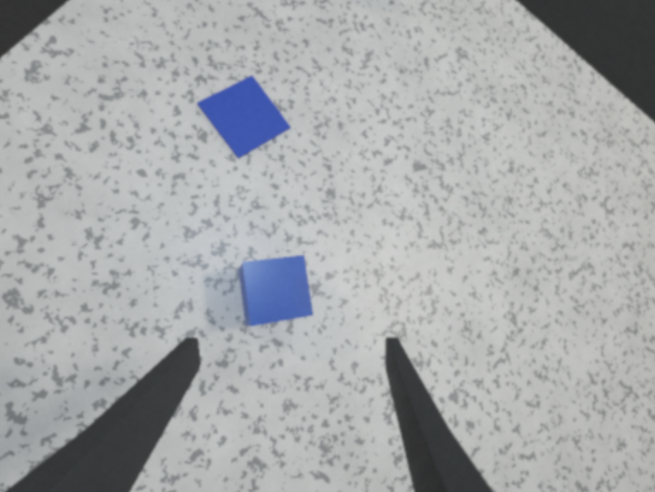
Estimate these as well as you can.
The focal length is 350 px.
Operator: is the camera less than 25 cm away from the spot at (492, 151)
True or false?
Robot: false
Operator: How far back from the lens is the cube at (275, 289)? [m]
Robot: 0.280
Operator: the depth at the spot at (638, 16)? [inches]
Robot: 77.0
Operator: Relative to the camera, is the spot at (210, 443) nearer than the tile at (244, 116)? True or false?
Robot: true
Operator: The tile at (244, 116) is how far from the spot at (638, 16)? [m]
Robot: 2.669
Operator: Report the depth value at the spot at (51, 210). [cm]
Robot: 28.8
